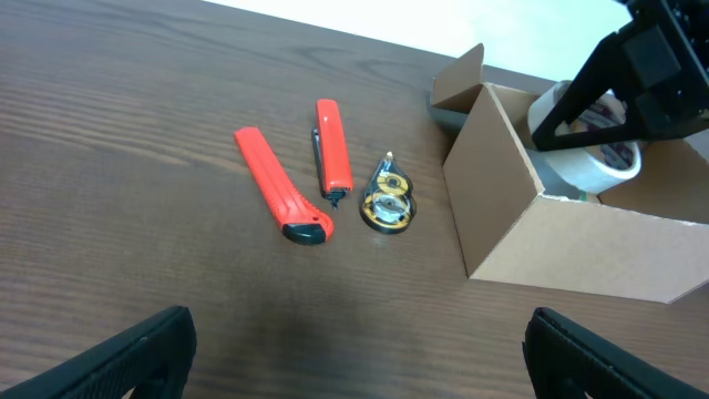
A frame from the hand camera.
what depth is the surface at (593, 266) at
Answer: 26.9cm
Compared with the surface at (394, 80), is the surface at (350, 257) farther from the camera? True or false?
Answer: False
Find the depth of the surface at (519, 336).
Answer: 26.0cm
Depth estimate for the surface at (492, 111), please.
Answer: 28.9cm
The surface at (319, 150) vs the surface at (373, 16), which is nearer the lens?
Answer: The surface at (319, 150)
